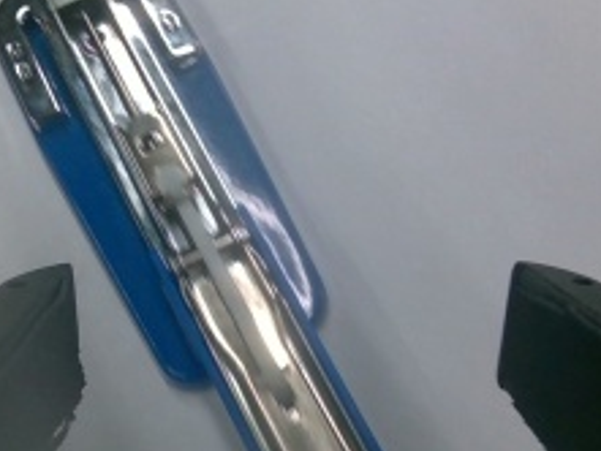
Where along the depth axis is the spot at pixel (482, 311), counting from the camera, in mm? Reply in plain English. Looking through the camera, the spot at pixel (482, 311) is about 164 millimeters away.
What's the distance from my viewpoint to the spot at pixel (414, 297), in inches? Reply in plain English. The distance between the lens and the spot at pixel (414, 297) is 6.5 inches.
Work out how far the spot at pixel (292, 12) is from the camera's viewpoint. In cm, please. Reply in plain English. The spot at pixel (292, 12) sits 19.3 centimeters from the camera.
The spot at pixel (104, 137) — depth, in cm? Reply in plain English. The z-distance from the camera to the spot at pixel (104, 137) is 15.1 centimeters.
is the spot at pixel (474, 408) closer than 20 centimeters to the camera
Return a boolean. True
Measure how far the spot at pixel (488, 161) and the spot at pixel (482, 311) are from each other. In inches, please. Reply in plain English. The estimated distance from the spot at pixel (482, 311) to the spot at pixel (488, 161) is 1.7 inches.
